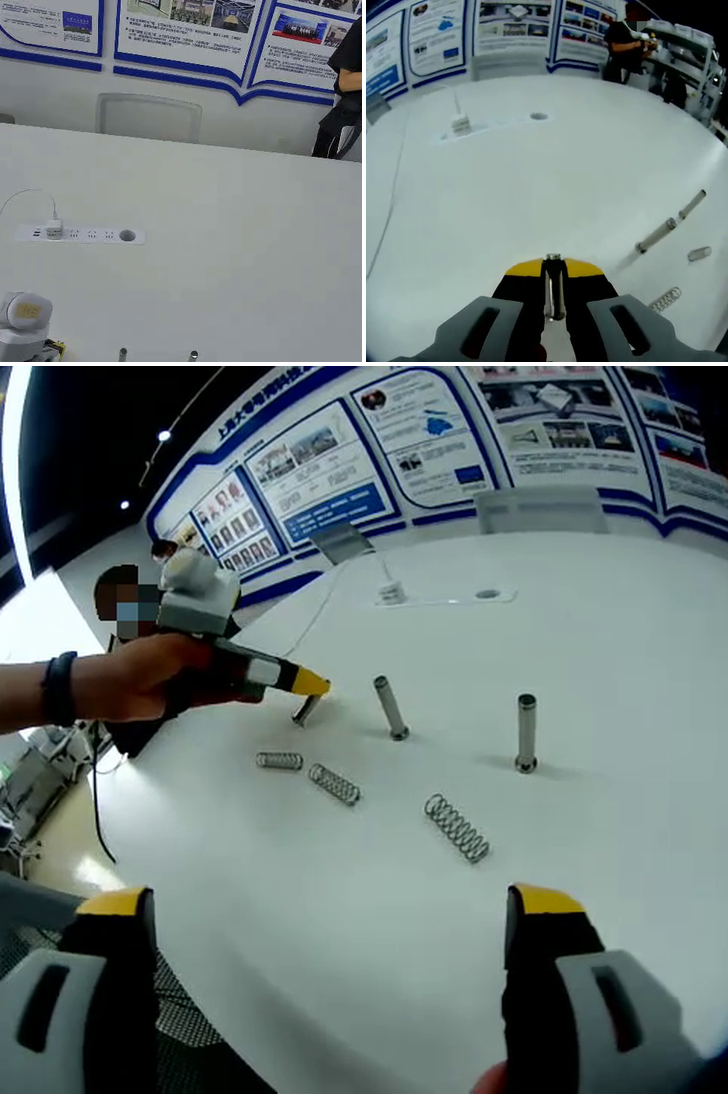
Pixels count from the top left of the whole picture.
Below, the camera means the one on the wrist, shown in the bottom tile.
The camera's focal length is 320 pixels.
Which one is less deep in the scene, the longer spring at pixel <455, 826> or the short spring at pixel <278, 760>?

longer spring

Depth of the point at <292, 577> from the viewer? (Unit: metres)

2.873

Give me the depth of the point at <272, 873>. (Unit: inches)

8.3

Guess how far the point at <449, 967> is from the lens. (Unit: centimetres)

12.8

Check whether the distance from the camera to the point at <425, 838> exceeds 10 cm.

yes

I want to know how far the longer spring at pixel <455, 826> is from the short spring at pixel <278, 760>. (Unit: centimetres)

18.1

